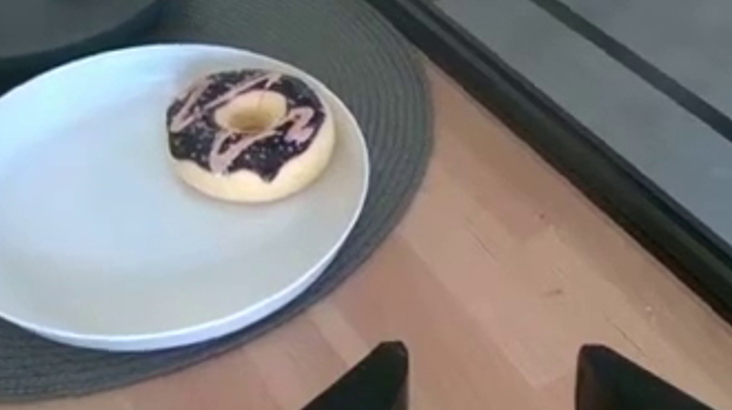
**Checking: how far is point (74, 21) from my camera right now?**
18.2 in

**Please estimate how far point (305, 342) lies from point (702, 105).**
74.3 in

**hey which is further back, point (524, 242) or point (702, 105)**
Point (702, 105)

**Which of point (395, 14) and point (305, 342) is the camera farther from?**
Point (395, 14)

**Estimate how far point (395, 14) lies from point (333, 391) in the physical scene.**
16.6 in

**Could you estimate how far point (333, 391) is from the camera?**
3.4 in

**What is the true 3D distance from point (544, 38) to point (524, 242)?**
74.7 in

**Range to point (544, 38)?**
83.6 in

